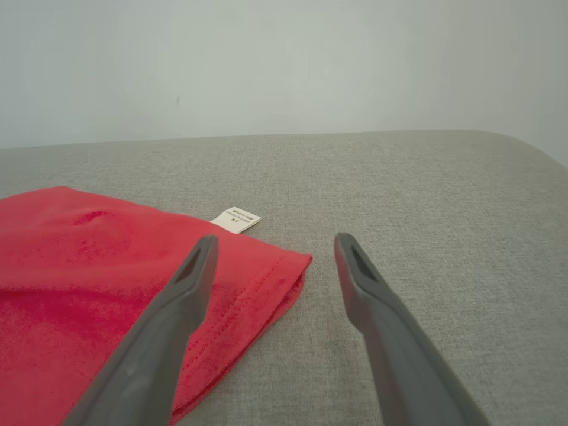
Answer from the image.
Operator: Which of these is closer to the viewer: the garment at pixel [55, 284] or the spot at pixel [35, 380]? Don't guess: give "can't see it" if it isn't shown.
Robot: spot at pixel [35, 380]
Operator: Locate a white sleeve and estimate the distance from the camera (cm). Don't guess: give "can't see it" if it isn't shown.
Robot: can't see it
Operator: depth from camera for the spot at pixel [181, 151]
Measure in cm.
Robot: 33.0
